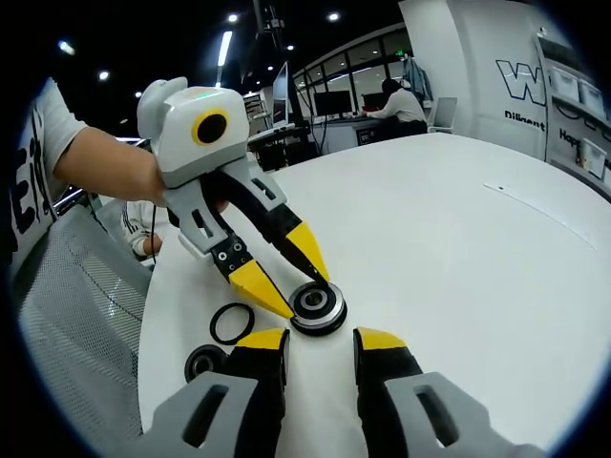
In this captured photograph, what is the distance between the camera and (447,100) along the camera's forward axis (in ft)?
4.313

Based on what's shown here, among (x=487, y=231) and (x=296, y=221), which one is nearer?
(x=296, y=221)

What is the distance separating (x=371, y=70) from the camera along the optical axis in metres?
2.350

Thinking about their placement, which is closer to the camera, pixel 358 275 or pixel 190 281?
pixel 358 275

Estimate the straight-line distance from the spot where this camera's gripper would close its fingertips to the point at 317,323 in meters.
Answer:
0.004

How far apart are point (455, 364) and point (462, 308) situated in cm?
4.7

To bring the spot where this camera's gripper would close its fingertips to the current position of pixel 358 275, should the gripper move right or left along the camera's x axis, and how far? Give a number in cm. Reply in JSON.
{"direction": "right", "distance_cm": 3.5}

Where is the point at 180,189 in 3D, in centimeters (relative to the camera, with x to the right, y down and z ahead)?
(-9.9, -3.4, 12.4)

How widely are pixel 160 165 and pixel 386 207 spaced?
0.258 m

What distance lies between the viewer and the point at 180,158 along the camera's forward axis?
0.105 metres

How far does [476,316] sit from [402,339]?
0.064 m

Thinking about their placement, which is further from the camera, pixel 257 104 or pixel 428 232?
pixel 257 104

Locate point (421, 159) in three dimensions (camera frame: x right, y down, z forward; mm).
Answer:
(259, -184, 421)

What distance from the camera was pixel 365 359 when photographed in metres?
0.068

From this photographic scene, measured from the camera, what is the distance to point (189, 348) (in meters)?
0.133

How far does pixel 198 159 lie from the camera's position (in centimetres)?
11.6

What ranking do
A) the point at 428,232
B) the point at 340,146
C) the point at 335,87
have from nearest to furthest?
the point at 428,232
the point at 340,146
the point at 335,87

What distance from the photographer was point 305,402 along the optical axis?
93 millimetres

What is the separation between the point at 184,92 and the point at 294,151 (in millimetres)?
2465

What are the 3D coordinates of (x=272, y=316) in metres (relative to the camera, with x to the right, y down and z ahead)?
(-0.035, 0.066, 0.155)

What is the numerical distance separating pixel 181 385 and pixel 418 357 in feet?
0.582

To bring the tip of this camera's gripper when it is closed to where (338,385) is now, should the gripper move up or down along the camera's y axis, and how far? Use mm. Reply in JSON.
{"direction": "down", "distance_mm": 30}

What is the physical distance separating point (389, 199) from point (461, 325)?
209mm

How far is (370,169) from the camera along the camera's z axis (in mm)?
409

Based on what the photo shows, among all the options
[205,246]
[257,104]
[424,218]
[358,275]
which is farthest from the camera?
[257,104]

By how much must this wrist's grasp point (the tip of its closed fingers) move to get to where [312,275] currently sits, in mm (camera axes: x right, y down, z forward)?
(-5, -33, 22)

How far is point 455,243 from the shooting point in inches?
6.91
